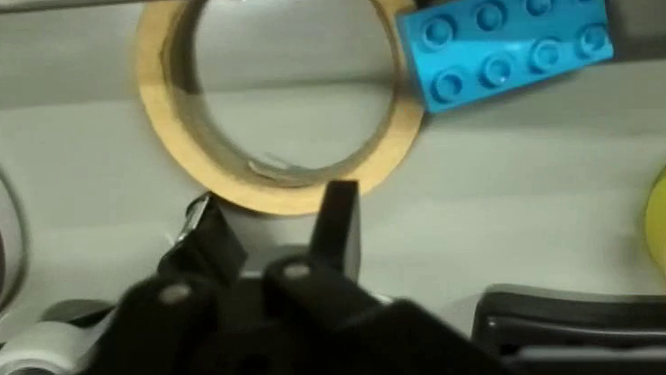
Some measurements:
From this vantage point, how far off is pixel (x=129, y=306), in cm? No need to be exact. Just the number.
11
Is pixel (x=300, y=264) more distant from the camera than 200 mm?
No
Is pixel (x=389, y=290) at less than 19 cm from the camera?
No
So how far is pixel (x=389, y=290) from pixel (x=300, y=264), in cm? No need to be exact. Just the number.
18
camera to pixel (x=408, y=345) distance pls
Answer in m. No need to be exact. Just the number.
0.09
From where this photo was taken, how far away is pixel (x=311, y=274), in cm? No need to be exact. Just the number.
11
